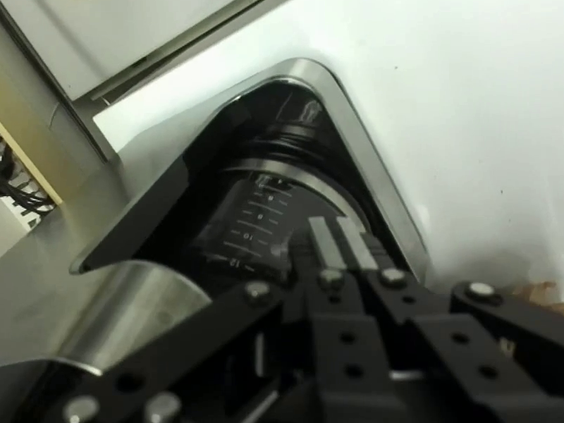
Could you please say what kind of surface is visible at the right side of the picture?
A plain white surface
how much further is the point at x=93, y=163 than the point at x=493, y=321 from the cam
41.8 cm
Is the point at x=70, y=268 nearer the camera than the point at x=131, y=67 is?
Yep
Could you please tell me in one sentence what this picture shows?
It shows a close, tilted view past a dark gripper of what looks like a coffee maker holding a dark glass carafe with printed level markings.
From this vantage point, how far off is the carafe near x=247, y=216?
29.3 cm
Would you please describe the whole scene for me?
A dark glass carafe with pale numbered markings and a silver band sits in a black recess edged with silver trim, in what appears to be a coffee maker. A shiny, curved metallic part is at the lower left, and a plain white surface fills the upper right. The dark jaws of a gripper, with visible bolts, reach in from the bottom.
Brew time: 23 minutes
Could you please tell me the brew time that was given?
23 minutes
